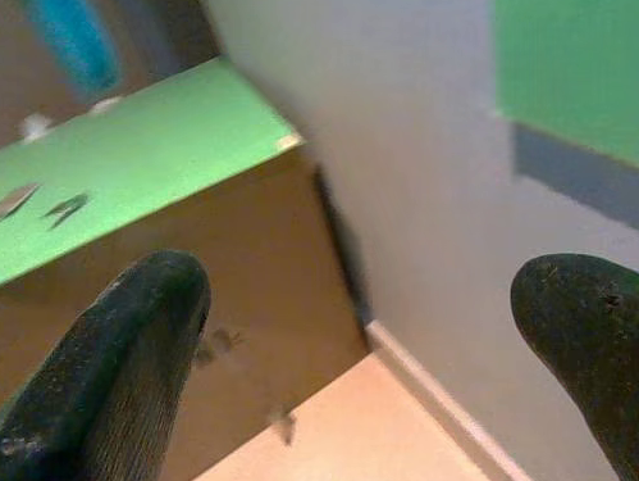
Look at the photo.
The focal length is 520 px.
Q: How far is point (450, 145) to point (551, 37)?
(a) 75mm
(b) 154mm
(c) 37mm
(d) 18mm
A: (b)
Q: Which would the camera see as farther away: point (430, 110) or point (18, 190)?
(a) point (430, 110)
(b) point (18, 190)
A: (b)
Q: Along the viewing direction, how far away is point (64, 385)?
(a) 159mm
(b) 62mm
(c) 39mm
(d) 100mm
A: (b)
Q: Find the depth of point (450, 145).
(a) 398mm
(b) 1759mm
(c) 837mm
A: (a)
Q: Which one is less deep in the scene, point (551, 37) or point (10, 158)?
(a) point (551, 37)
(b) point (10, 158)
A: (a)
